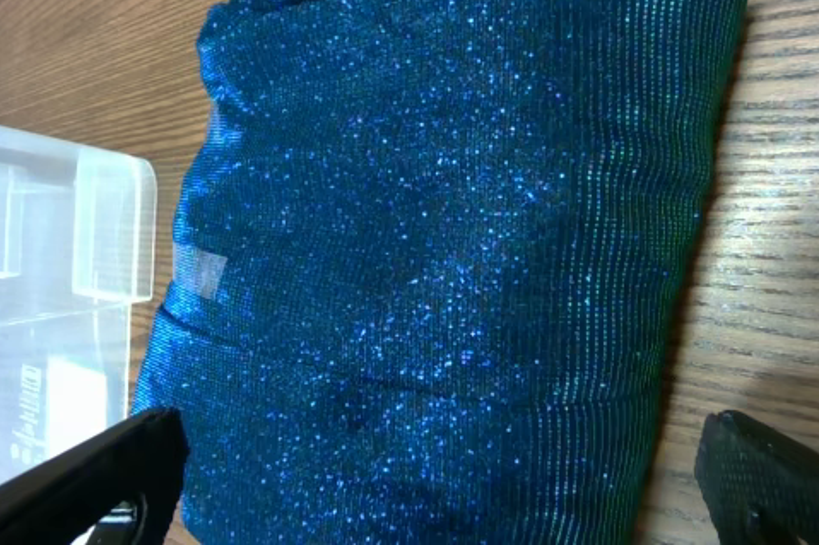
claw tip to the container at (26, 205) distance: 39.1 cm.
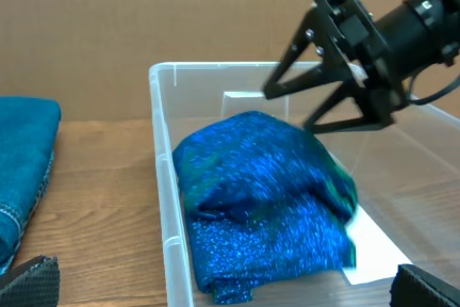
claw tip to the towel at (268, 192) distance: 19.1 cm.
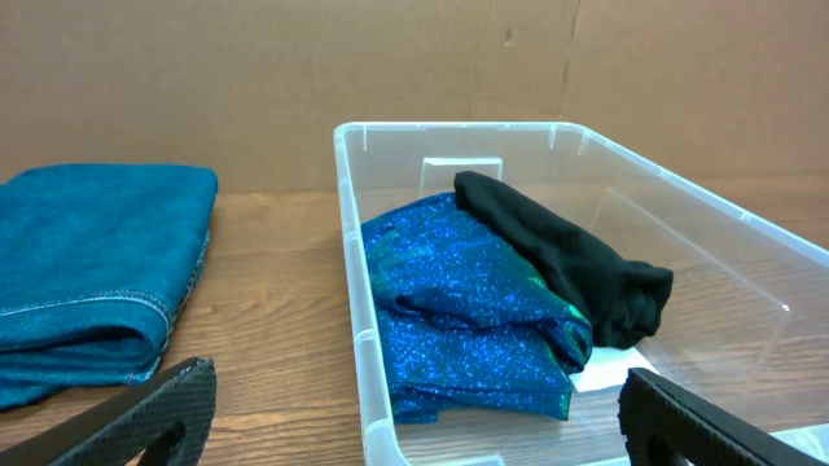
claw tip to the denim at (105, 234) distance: 38.9 cm.
